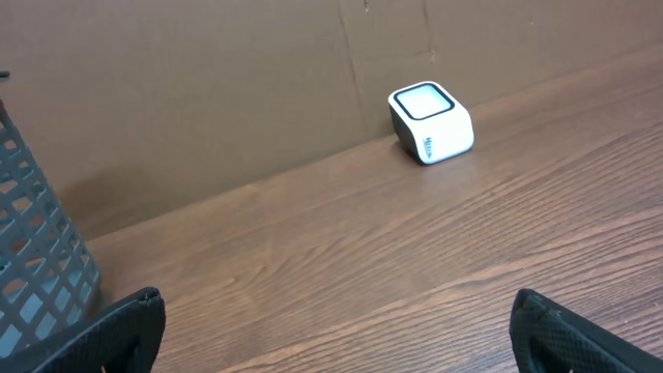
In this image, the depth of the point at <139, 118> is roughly 22.3 inches.
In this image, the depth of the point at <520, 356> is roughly 3.5 inches.
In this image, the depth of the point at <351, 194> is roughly 19.5 inches.
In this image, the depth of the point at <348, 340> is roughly 11.3 inches.
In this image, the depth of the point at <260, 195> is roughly 22.7 inches.
